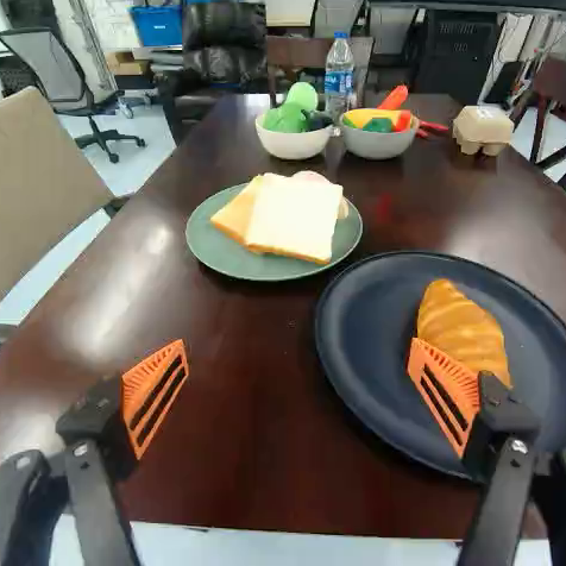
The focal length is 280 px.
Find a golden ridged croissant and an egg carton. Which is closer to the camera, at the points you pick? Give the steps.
Golden ridged croissant: pixel (463, 332), depth ≈ 24.6 cm
Egg carton: pixel (483, 129), depth ≈ 59.4 cm
Compare the depths: 24.6 < 59.4
Closer to the camera: golden ridged croissant
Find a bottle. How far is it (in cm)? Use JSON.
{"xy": [339, 73], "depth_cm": 61.6}
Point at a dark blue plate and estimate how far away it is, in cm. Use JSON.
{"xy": [376, 406], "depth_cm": 23.7}
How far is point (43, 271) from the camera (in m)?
1.45
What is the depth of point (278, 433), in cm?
23.2
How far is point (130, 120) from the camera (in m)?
3.36
